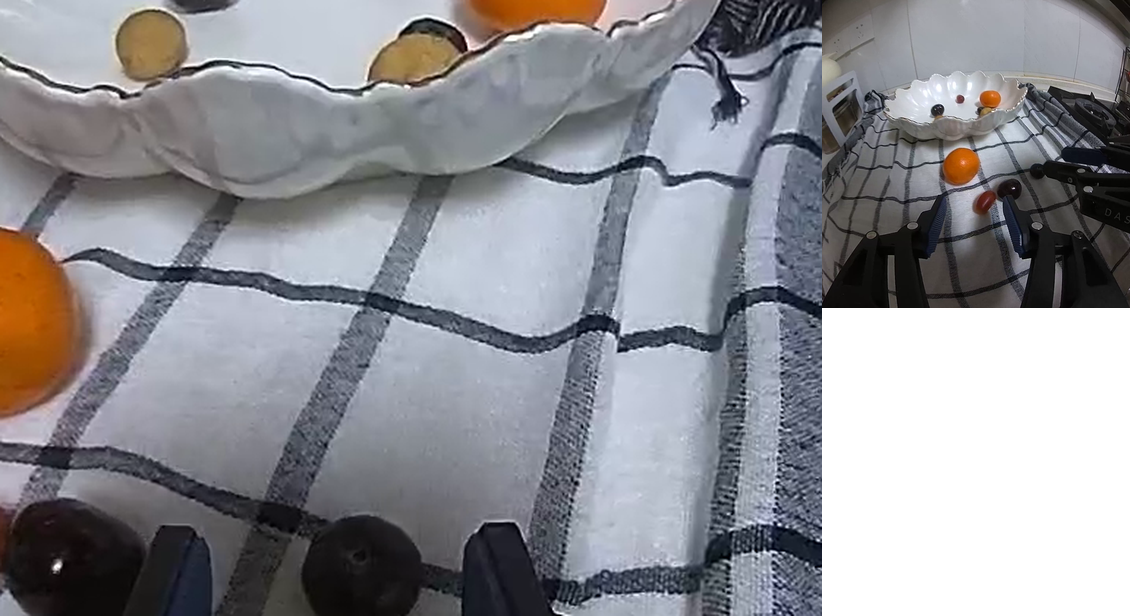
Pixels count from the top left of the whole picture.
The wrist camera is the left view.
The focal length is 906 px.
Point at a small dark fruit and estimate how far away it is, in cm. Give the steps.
Location: (361, 574)
Endpoints: (306, 553), (419, 597)
Size in the image = sqrt((419 - 306)**2 + (597 - 553)**2) = 121 px
Real size ~ 2.2 cm
Depth = focal length * real size / size in the image = 906 * 2.2 / 121 = 16.5 cm
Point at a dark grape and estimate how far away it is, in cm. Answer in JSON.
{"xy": [68, 559], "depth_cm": 15.3}
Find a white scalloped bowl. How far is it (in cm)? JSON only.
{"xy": [265, 154], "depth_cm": 19.1}
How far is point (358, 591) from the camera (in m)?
0.156
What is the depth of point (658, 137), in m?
0.249
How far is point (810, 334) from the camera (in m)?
0.183
